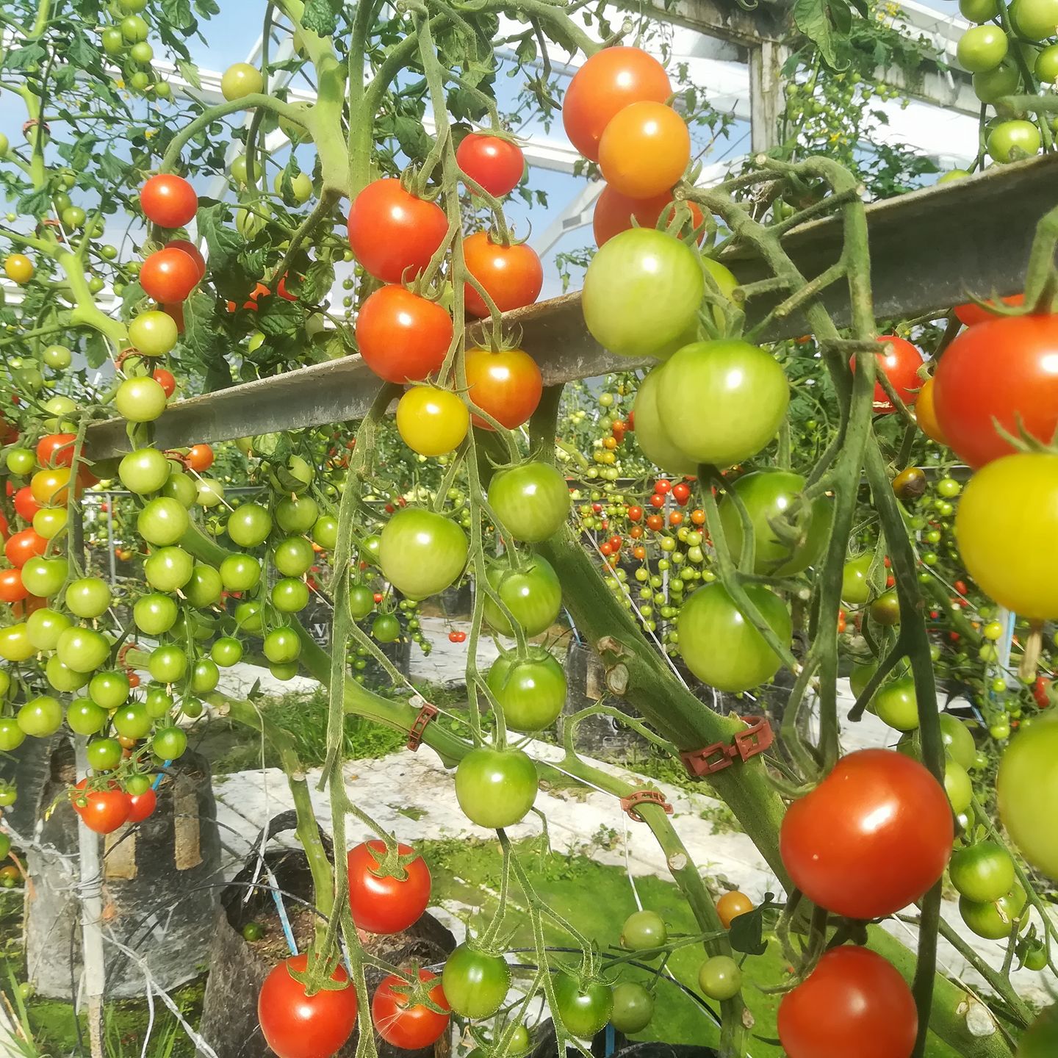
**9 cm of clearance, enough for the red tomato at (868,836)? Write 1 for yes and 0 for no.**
1

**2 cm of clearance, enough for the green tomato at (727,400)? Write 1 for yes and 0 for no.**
0

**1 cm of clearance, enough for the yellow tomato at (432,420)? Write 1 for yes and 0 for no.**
0

